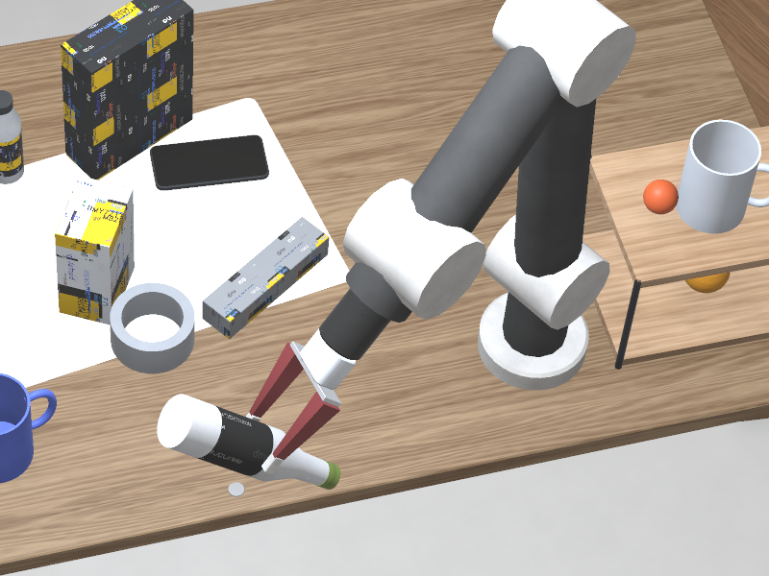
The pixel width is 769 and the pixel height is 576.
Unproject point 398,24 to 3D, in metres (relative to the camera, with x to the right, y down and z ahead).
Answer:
(0.019, -0.359, 3.742)

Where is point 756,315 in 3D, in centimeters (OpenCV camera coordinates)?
(46.9, 3.5, 347.3)

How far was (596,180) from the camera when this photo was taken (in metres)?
3.381

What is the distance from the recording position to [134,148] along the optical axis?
3561mm

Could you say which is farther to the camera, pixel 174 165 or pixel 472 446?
pixel 174 165

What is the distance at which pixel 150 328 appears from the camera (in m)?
3.417

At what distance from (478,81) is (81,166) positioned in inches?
21.61

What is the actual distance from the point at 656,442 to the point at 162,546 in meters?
0.783

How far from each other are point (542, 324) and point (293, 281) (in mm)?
339

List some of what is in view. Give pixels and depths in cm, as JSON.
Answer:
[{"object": "ball", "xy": [660, 197], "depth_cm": 331.7}, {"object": "box", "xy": [127, 83], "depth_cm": 344.6}]

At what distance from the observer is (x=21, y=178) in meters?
3.544

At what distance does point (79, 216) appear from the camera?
3.309 meters

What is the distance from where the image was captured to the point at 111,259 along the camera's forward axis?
3.312 metres

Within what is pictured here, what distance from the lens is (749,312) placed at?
3.475m

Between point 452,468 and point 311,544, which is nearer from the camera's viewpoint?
point 452,468

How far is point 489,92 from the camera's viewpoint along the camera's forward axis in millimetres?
2896

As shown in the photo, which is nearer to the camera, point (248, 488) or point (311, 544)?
point (248, 488)

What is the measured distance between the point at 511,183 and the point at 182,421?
2.657ft
